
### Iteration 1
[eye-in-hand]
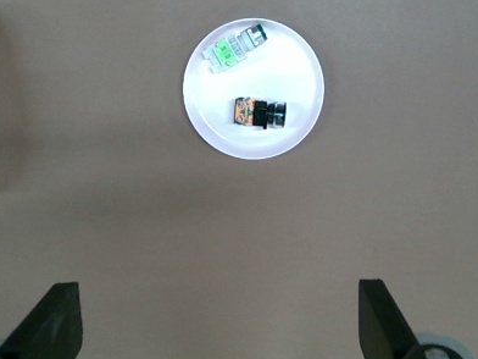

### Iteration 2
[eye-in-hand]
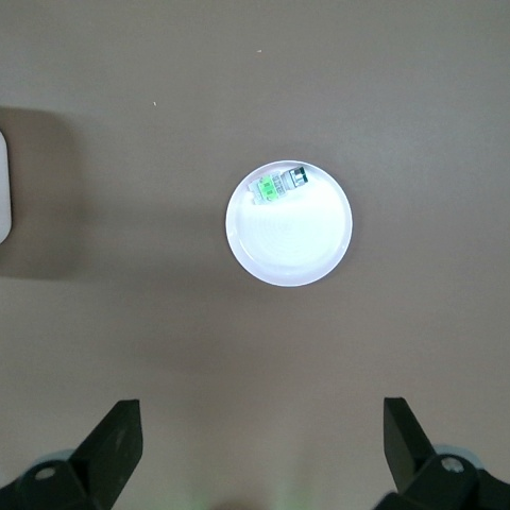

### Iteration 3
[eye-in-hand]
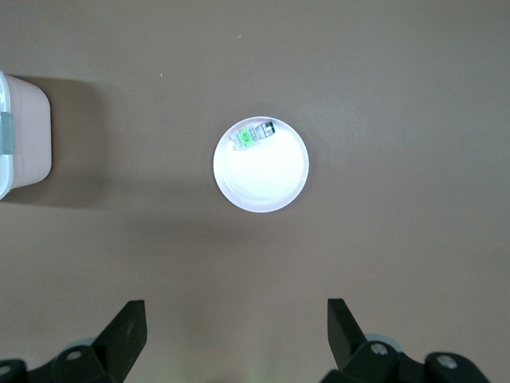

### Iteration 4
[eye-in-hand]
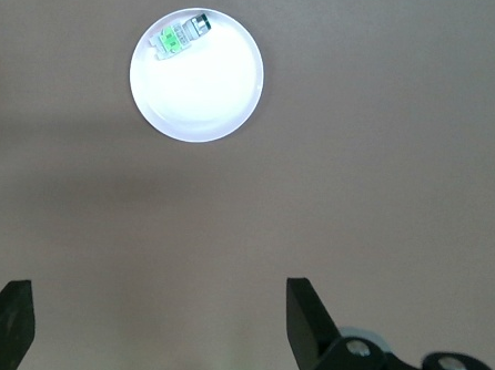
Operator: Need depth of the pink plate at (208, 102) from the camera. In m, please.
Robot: 0.614
